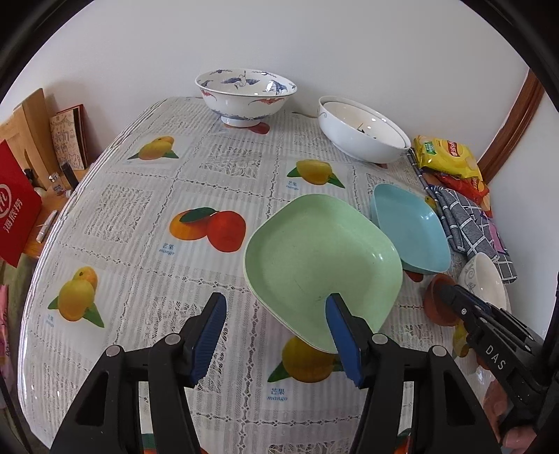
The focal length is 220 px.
The surface at (310,245) nearer to the lens than the surface at (407,369)?
No
How long would a straight line from the surface at (277,427) to the surface at (310,245) be, in mm? A rough figure will do. Digits only.
180
What distance is the surface at (357,289) from the camera at, in mm? A rough figure will do. Digits only.
206
Depth estimate for the surface at (420,264), please. Use mm. A rough figure will do. Digits only.
250
How far does the camera sit from the surface at (163,185), in mm? A rough figure will do. Digits only.
238
Which has the larger depth value, the surface at (377,279) or the surface at (277,427)?
surface at (377,279)
